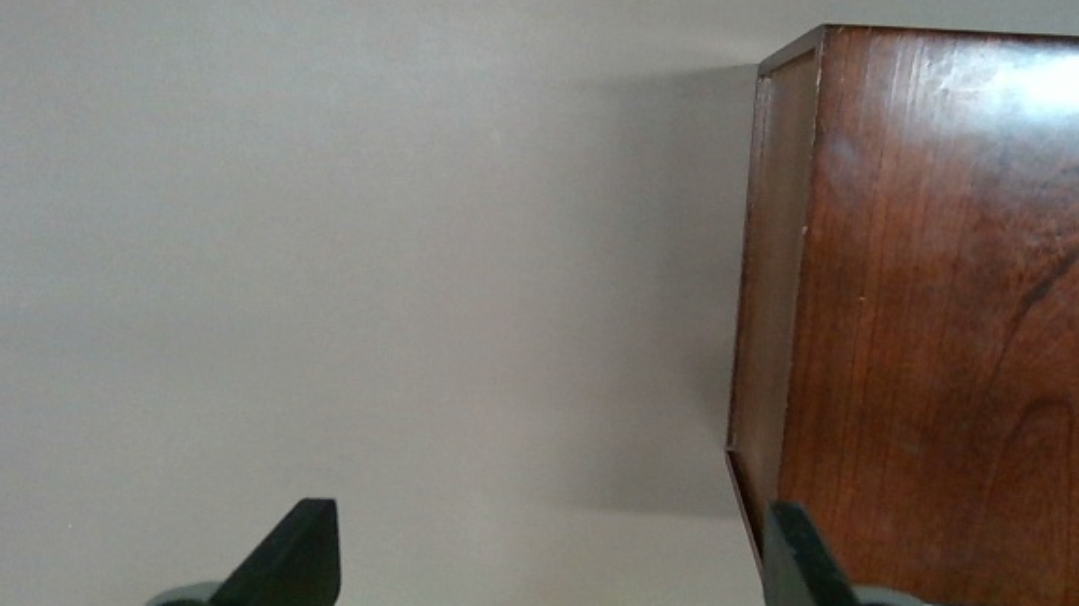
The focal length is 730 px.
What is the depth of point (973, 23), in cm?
58.4
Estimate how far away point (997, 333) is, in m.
0.414
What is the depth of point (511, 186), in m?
0.625
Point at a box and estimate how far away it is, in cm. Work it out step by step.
Position in the image: (984, 352)
Opposite edges: (954, 605), (982, 33)
Size in pixels = sqrt((982 - 954)^2 + (605 - 33)^2) = 573 px
True size: about 33.9 cm
Depth = focal length * true size / size in pixels = 730 * 33.9 / 573 = 43.2 cm
